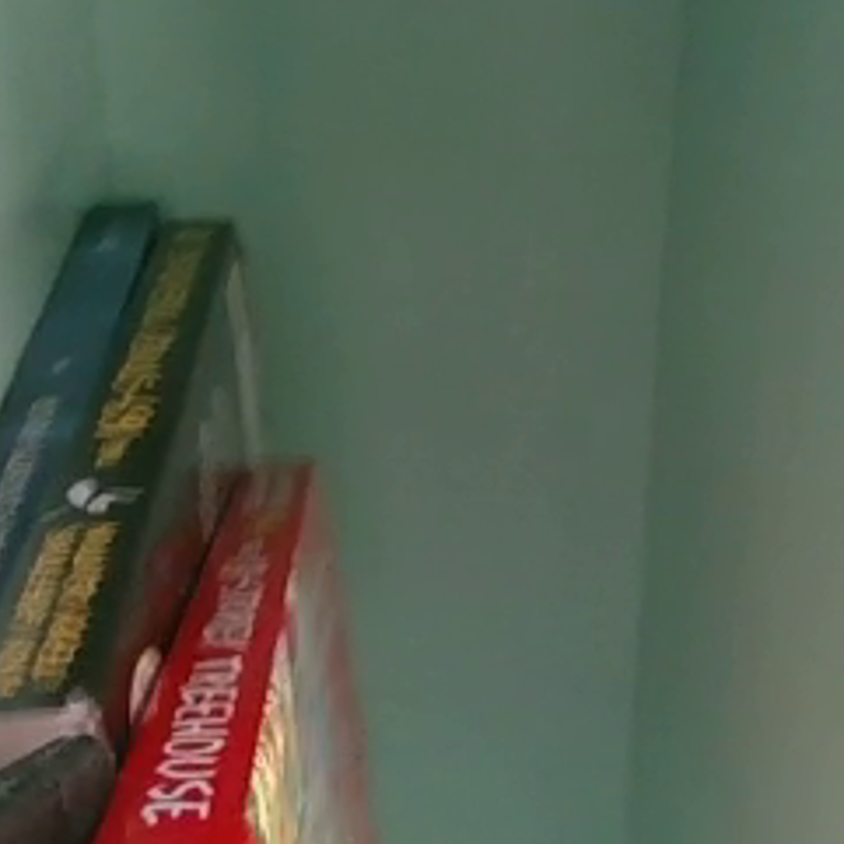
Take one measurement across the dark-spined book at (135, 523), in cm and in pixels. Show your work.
Real size ≈ 2.5 cm
Edge pixels: (53, 486), (203, 554)
Size in the image = √((203 − 53)² + (554 − 486)²) = 165 px
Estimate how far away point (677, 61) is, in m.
0.333
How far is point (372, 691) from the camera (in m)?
0.408
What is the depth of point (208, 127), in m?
0.327
